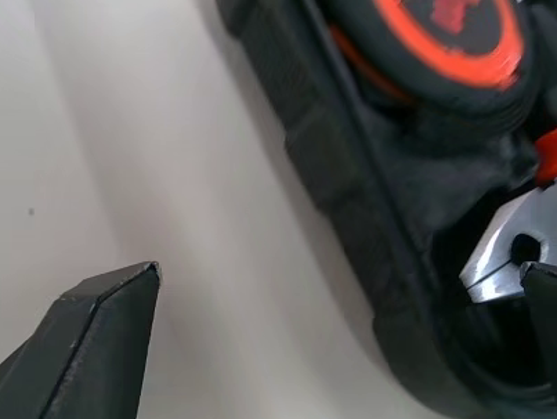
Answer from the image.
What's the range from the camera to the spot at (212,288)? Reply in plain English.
The camera sees the spot at (212,288) at a depth of 4.4 inches.
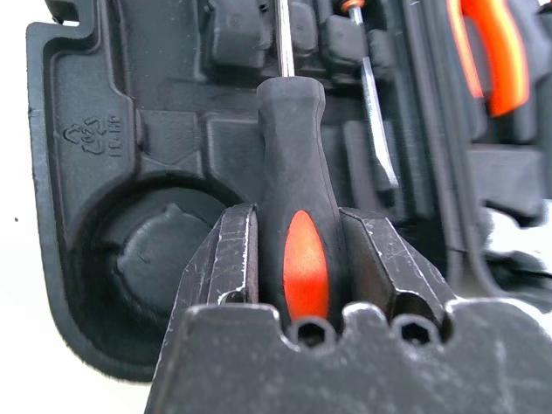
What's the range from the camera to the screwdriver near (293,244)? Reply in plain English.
The camera sees the screwdriver near (293,244) at a depth of 3.1 inches.
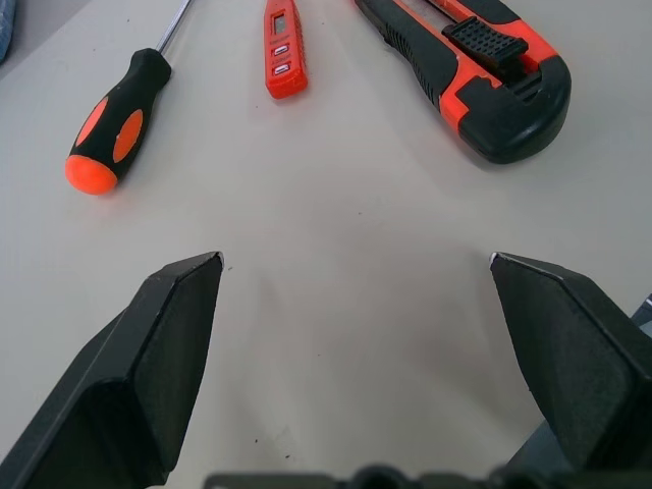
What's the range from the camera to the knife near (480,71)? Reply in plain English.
The camera sees the knife near (480,71) at a depth of 4.9 inches.
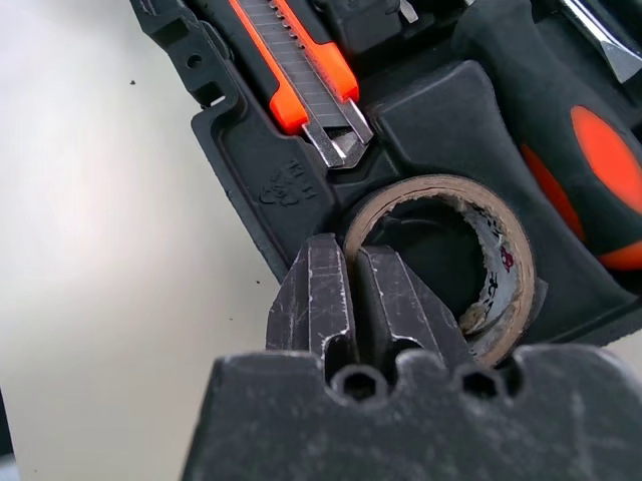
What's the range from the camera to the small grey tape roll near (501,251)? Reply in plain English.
The camera sees the small grey tape roll near (501,251) at a depth of 3.9 inches.
